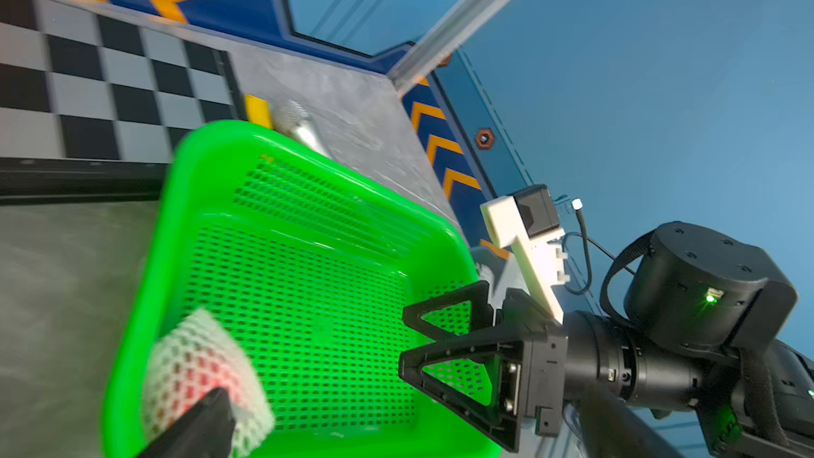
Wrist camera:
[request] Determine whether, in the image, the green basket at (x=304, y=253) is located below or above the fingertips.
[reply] Above.
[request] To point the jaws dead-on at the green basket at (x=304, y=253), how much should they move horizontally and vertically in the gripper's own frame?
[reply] 12.1 centimeters left, 15.0 centimeters down.
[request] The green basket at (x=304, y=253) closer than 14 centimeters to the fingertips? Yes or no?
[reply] No.
